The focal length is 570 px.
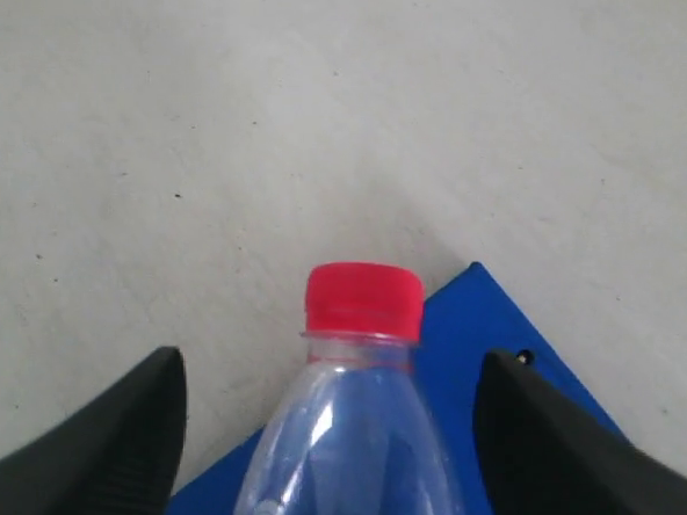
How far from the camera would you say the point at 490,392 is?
10.5 centimetres

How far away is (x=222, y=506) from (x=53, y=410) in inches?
3.20

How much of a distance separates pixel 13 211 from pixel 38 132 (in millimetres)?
37

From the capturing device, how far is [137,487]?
8.9cm

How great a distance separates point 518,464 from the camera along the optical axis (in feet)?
0.304

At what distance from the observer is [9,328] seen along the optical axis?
0.229 m

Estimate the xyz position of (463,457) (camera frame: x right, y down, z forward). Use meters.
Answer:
(0.036, 0.060, 0.177)

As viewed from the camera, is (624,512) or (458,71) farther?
(458,71)

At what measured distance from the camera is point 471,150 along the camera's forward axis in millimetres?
223

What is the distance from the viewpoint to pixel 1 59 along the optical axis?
267 millimetres

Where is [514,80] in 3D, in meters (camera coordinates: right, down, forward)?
(0.068, -0.071, 0.228)

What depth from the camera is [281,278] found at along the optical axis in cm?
21.9

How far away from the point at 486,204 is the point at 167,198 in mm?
128

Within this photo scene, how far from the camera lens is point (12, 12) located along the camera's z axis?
0.898ft

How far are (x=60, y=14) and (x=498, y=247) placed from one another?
0.229m

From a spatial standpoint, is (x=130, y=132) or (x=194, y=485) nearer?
(x=194, y=485)

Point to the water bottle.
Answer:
(354, 444)

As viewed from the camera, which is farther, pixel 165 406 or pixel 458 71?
pixel 458 71
